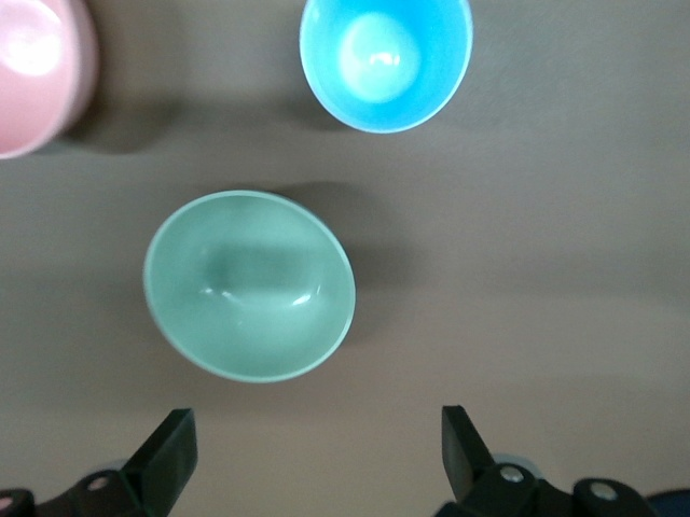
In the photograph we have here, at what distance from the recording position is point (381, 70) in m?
0.259

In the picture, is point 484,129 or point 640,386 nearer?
point 484,129

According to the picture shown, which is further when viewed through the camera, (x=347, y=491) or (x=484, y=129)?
(x=347, y=491)

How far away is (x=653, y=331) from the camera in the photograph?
13.04 inches

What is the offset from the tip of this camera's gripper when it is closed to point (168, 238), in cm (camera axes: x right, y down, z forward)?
(-10.7, -7.4, 11.0)

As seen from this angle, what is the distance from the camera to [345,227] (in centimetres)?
31.3

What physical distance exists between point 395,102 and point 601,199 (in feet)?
0.541

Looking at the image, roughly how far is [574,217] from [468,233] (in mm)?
76

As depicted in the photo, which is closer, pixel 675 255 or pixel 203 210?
pixel 203 210

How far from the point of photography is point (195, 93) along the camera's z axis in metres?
0.280

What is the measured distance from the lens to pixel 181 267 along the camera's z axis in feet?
0.973

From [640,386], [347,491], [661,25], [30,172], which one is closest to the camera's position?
[661,25]

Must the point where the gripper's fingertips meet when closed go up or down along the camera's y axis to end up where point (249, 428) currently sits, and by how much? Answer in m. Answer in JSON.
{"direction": "down", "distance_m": 0.095}

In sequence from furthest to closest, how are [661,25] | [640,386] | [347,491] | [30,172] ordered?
[347,491] → [640,386] → [30,172] → [661,25]

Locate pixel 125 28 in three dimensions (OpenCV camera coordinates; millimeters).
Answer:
(-143, -149, 266)

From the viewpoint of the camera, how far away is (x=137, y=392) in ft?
1.225

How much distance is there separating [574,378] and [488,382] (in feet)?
0.234

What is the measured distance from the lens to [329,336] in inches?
11.47

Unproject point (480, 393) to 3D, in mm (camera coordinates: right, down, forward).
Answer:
(115, 116, 360)

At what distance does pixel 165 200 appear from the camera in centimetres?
31.0

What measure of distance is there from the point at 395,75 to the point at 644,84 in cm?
16.2

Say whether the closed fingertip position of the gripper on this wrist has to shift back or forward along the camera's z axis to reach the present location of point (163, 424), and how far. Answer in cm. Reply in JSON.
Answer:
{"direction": "back", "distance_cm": 3.0}

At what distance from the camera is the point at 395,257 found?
32.0cm

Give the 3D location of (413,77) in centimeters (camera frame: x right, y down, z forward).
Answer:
(4.0, -11.3, 25.6)

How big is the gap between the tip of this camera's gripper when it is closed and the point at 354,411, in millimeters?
222

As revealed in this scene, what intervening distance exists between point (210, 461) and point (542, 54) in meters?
0.435

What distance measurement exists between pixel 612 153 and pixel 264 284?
266 mm
